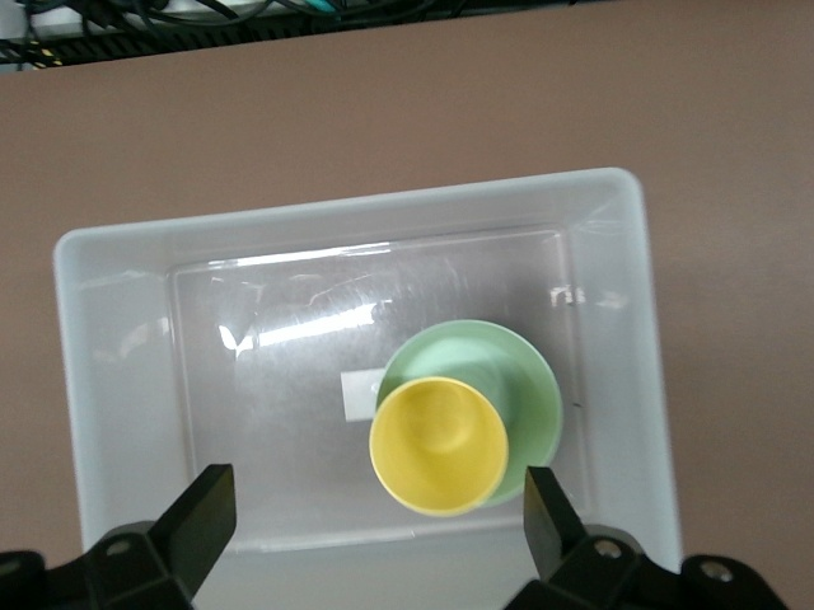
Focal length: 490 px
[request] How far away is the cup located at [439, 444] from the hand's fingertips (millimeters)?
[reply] 169
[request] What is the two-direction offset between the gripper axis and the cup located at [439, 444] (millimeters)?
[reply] 29 to the right; 41 down
